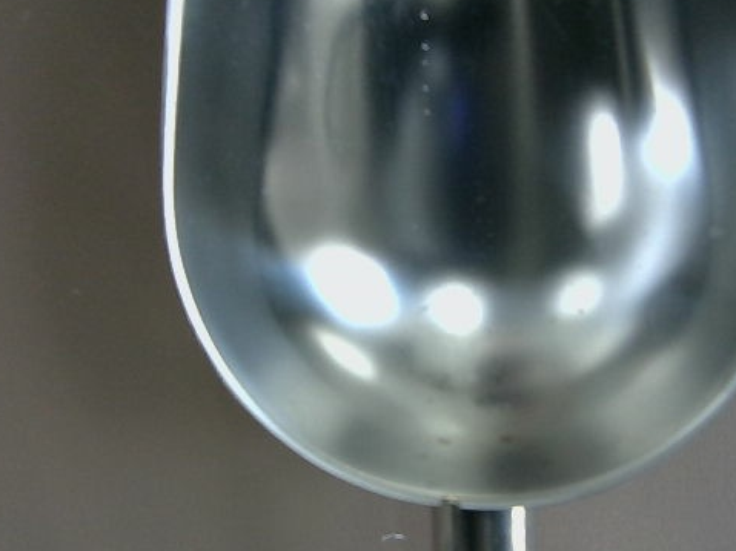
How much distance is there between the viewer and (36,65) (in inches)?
6.09

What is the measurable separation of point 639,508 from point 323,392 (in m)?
0.087

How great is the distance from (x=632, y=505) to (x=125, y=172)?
14.0 cm

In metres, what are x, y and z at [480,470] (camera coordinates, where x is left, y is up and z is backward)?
(-0.020, -0.035, -0.124)

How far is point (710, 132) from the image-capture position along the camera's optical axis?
13.3 cm

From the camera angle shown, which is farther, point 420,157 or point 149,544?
point 149,544

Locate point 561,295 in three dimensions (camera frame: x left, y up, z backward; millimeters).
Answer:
(-37, -4, -136)

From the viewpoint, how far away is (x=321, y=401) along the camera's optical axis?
13.2cm

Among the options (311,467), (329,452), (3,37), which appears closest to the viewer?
(329,452)

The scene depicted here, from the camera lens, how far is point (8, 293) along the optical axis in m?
0.173

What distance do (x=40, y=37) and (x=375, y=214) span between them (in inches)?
3.15

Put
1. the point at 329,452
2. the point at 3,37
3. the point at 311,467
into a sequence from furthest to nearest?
the point at 311,467, the point at 3,37, the point at 329,452

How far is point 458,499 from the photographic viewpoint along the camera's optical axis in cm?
12.2

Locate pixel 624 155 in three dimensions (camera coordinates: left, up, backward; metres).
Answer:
(-0.049, 0.023, -0.134)

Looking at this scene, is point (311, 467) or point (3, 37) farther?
point (311, 467)

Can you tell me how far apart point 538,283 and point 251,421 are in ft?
0.263

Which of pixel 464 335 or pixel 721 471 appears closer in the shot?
pixel 464 335

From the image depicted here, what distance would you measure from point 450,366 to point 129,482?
0.328ft

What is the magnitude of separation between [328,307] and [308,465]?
2.22 inches

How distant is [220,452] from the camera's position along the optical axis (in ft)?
0.585

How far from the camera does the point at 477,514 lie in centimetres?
16.5

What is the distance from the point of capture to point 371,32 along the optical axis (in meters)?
0.135

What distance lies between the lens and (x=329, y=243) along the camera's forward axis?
0.456 feet
